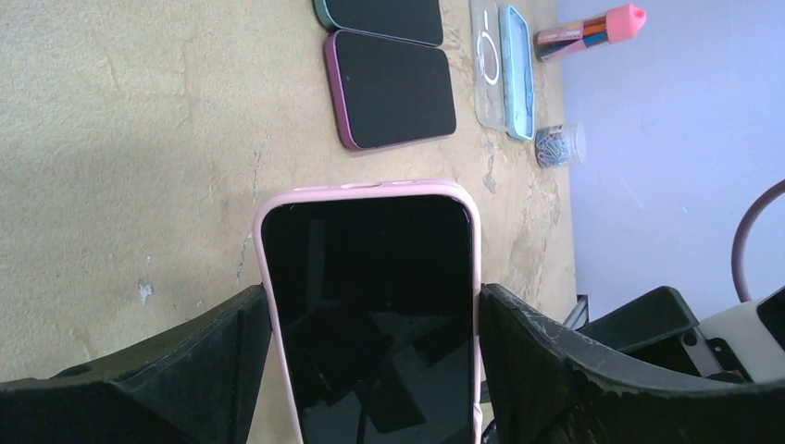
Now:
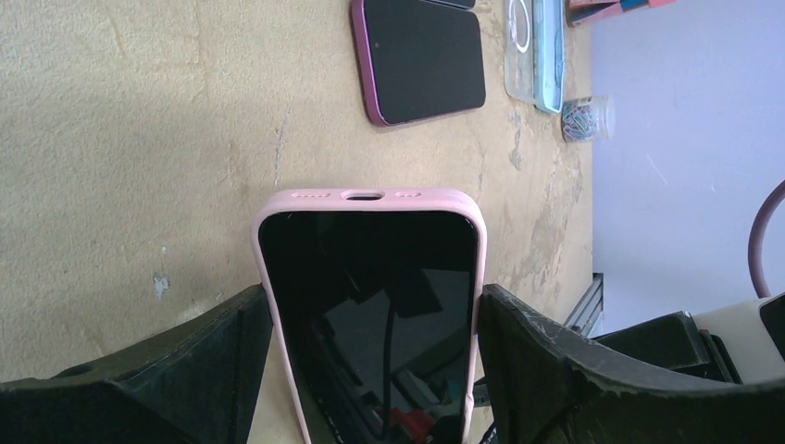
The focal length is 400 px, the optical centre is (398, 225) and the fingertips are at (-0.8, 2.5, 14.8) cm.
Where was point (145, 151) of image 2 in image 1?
[134, 170]
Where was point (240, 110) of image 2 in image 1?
[221, 135]
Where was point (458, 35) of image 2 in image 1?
[428, 69]
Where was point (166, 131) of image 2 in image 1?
[153, 153]
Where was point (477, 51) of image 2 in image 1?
[446, 83]
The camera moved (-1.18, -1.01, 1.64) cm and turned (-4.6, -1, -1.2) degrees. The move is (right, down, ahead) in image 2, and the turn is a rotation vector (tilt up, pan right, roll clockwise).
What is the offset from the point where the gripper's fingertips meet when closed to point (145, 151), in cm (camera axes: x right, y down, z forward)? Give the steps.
Same point in image 1: (134, 170)
Lens distortion: small
Without the rotation = (134, 170) rotated by (4.6, 1, 1.2) degrees = (142, 132)
Shift in y = 132 - 151 = -19 px
Pixels from centre = 132 - 225 = -93 px
Depth = (focal length * move down - pixels from centre * move ahead) / shift = (400 * (-1.01) - (-93) * 1.64) / (-19) = (-404 - (-152.52)) / (-19) = -251.48 / (-19) = 13.2 cm
Right of the camera ≈ -8.5 cm
Down from the camera ≈ -2.5 cm
Offset = (right, down, depth) - fingertips = (-8.5, -2.5, 13.2) - (-0.8, 2.5, 14.8) = (-7.7, -5.0, -1.6) cm
Would closing now pinch that exact spot? no
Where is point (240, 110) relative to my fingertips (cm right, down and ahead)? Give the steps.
Same point in image 1: (221, 135)
Lens distortion: small
Without the rotation = (221, 135) rotated by (4.6, 1, 1.2) degrees = (228, 98)
Shift in x = 228 - 240 = -12 px
Pixels from centre = 228 - 398 = -170 px
Depth = (focal length * move right - pixels from centre * move ahead) / shift = (400 * (-1.18) - (-170) * 1.64) / (-12) = (-472 - (-278.8)) / (-12) = -193.2 / (-12) = 16.1 cm
Right of the camera = (x - centre x) * depth / focal length = (240 - 398) * 16.1 / 400 = -6.4 cm
Down from the camera = (y - centre y) * depth / focal length = (110 - 225) * 16.1 / 400 = -4.6 cm
Offset = (right, down, depth) - fingertips = (-6.4, -4.6, 16.1) - (-0.8, 2.5, 14.8) = (-5.6, -7.1, 1.3) cm
Would closing now pinch that exact spot? no
